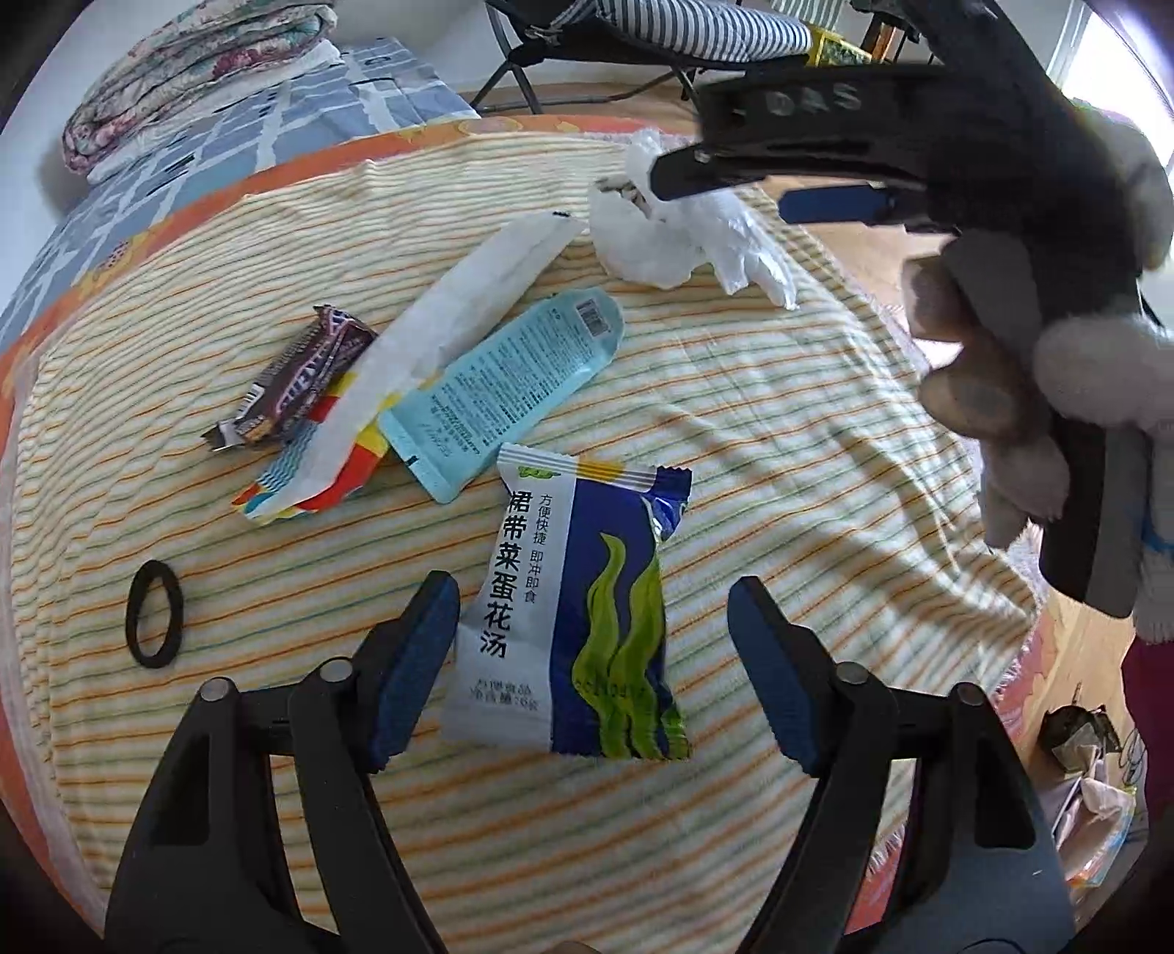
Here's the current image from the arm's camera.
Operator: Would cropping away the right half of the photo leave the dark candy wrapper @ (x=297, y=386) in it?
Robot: yes
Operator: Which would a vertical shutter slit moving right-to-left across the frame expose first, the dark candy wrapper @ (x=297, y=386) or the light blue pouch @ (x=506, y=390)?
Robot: the light blue pouch
